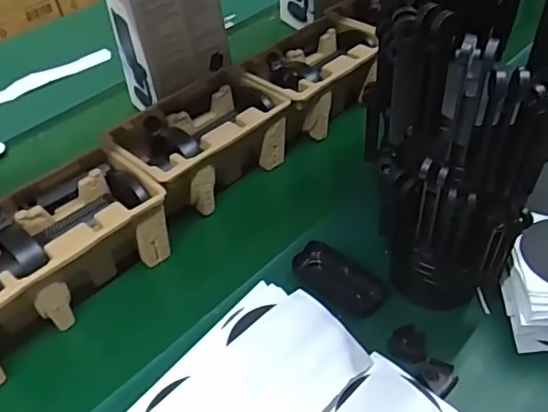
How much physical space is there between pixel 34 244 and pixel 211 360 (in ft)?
0.758

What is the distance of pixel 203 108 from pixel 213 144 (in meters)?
0.116

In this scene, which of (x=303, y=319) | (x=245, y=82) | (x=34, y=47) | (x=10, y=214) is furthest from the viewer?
(x=34, y=47)

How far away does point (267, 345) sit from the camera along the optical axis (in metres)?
0.517

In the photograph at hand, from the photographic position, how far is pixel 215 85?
0.790 meters

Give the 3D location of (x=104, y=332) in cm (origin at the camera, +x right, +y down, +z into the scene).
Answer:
(-19.6, 14.6, 63.4)

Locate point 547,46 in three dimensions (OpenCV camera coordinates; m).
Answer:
(0.230, -0.133, 0.453)

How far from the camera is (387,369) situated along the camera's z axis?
0.502 metres

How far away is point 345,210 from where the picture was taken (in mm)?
735

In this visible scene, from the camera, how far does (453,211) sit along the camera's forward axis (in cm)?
46.0

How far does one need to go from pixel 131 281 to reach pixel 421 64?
16.87 inches

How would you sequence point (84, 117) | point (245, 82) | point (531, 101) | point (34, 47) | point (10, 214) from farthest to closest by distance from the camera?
point (34, 47)
point (84, 117)
point (245, 82)
point (10, 214)
point (531, 101)

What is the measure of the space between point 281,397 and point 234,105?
1.446ft

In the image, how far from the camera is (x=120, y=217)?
601 millimetres

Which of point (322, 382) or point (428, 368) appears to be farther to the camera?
point (428, 368)

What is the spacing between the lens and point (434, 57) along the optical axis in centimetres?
39.3

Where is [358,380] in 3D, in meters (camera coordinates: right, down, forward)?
(0.077, 0.159, 0.494)

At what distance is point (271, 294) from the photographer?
0.552 m

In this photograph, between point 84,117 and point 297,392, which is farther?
point 84,117

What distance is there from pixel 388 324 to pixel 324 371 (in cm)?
10.9

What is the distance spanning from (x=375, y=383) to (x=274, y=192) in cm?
34.8

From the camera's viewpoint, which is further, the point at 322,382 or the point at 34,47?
the point at 34,47

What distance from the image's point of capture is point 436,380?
0.532 m
